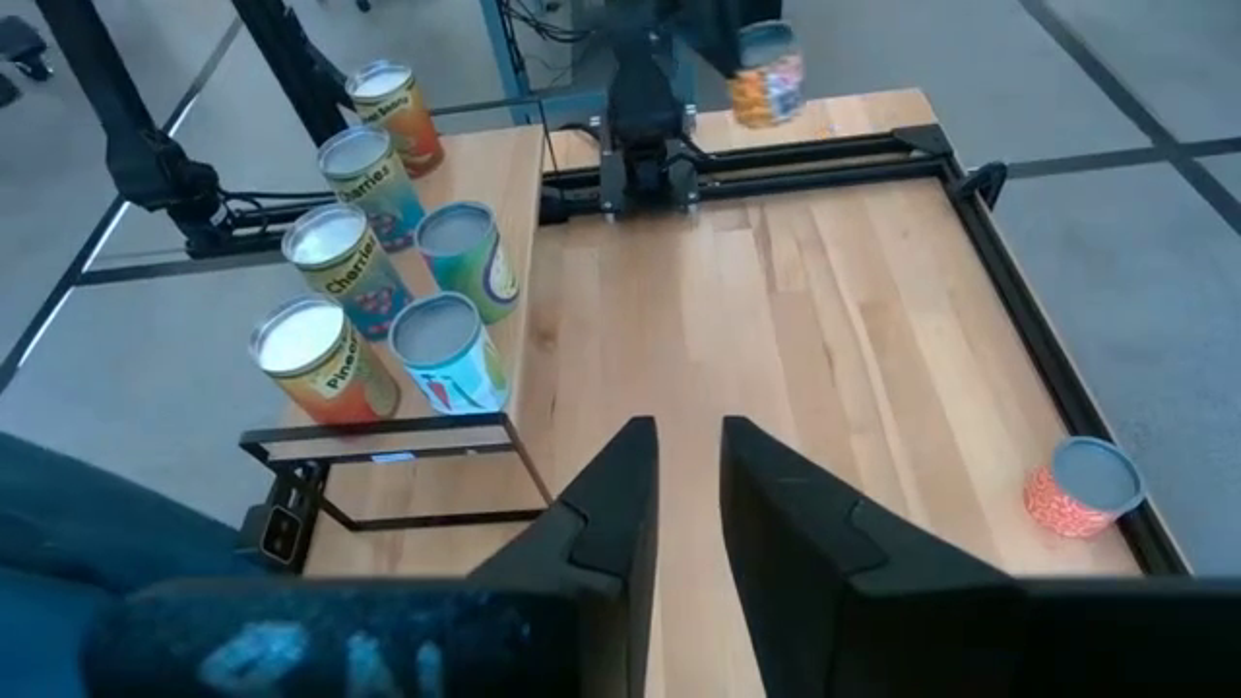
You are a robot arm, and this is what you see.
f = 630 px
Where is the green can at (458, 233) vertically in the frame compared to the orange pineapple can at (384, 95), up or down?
down
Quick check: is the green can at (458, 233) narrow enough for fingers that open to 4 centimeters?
no
